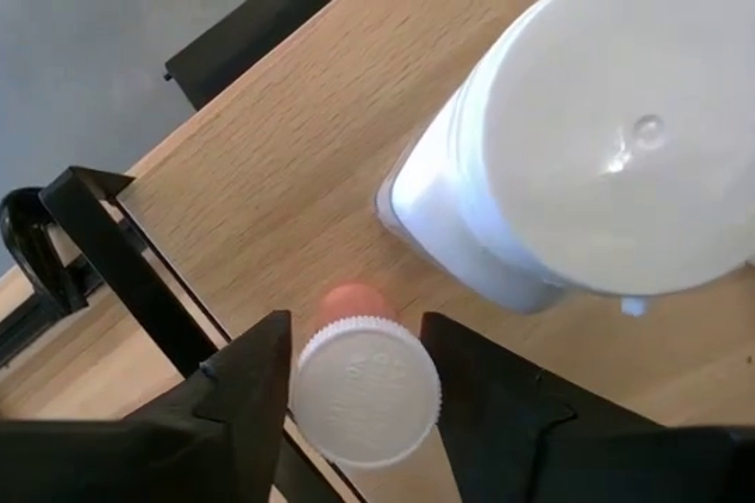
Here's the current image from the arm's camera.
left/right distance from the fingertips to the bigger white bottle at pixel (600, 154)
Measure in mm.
Right: 22 millimetres
